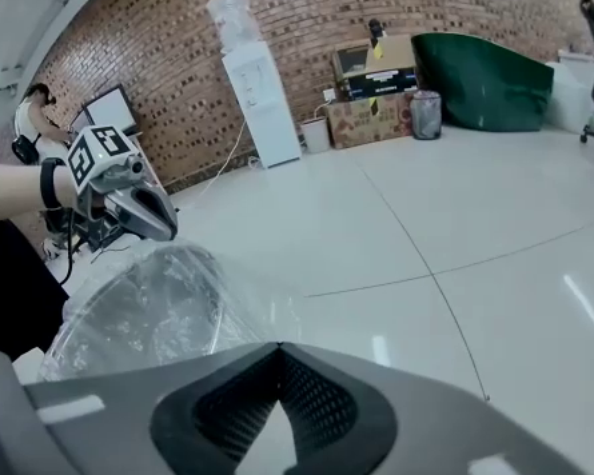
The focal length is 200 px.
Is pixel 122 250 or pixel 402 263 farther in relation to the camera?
pixel 122 250

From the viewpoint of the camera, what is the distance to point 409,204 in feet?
2.157

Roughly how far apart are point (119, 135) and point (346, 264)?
21.65 inches

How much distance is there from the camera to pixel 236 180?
1524 mm

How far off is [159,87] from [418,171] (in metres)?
2.185

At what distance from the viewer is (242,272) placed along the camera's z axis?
2.027 feet

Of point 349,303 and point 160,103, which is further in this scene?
point 160,103

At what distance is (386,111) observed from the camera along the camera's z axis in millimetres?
1215

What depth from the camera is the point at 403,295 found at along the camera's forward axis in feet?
1.339

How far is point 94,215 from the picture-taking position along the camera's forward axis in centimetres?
20.2

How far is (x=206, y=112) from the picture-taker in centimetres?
156.8

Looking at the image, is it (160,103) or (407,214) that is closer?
(407,214)

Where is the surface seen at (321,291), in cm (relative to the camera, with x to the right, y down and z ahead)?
(6.0, 13.2, 48.3)

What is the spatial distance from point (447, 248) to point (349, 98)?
4.242ft

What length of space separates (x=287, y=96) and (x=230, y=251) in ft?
4.884

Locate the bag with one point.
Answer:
[142,304]

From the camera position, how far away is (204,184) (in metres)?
1.796

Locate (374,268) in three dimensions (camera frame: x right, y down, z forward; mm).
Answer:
(196, 78, 490)
